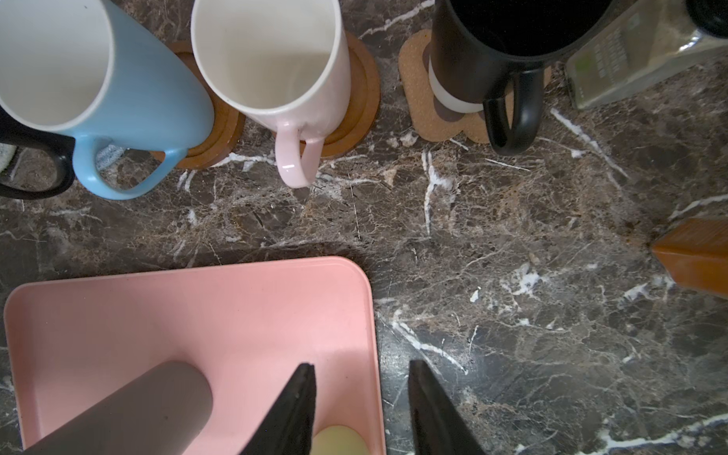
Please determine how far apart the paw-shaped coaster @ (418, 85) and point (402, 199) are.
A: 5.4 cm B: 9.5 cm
B
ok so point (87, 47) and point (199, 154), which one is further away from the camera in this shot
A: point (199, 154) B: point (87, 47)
A
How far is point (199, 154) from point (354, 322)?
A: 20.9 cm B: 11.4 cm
A
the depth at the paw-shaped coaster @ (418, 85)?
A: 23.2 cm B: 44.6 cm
A
